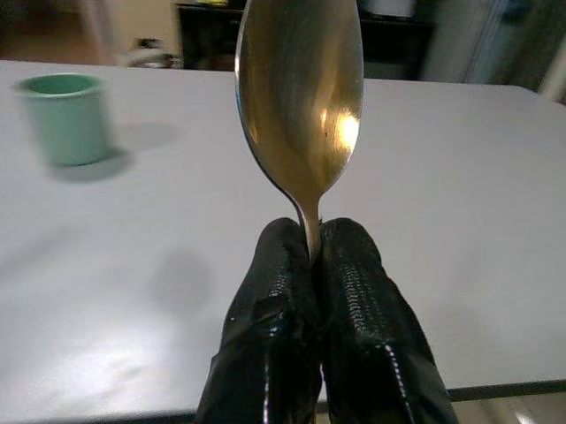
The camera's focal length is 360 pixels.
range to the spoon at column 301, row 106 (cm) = 10.8
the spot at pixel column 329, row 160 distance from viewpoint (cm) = 11.4
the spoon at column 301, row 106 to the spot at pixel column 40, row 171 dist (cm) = 35.9
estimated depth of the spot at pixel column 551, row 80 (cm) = 113.9
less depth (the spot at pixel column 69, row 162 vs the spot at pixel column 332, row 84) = spot at pixel column 332, row 84
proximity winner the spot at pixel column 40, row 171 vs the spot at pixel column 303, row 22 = spot at pixel column 303, row 22
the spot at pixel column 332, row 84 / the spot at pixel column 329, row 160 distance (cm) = 2.4
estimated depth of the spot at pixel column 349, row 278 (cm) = 6.8
